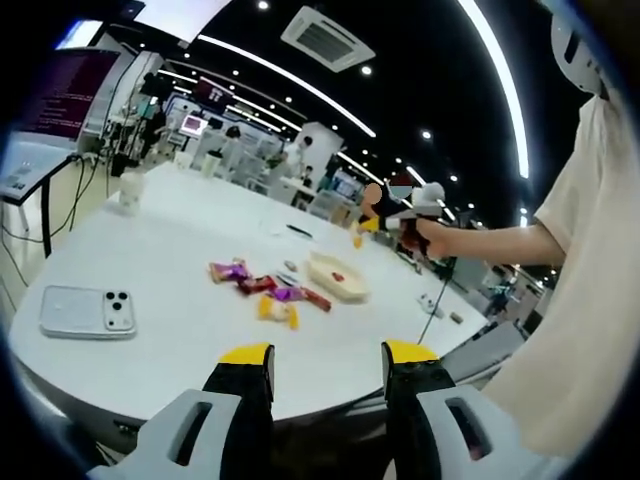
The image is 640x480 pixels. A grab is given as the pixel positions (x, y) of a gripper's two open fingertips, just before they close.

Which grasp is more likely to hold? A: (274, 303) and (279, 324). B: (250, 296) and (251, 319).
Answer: A

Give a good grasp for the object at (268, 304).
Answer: [[253, 310], [300, 322]]

